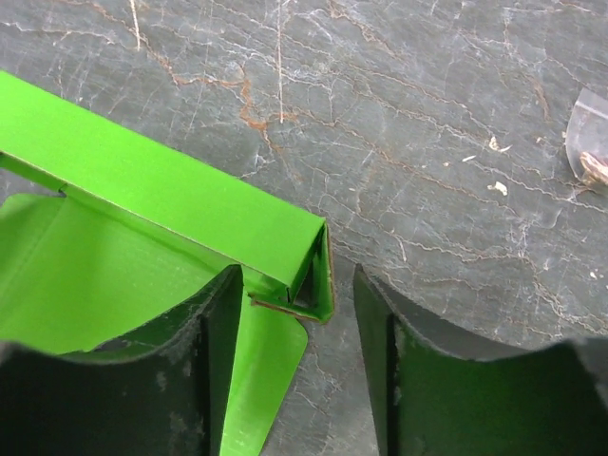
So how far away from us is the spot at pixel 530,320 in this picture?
18.5 cm
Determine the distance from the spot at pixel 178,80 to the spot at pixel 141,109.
2.5 cm
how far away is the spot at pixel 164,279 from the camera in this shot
17.7 cm
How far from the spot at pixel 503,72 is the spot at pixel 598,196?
8.6 cm
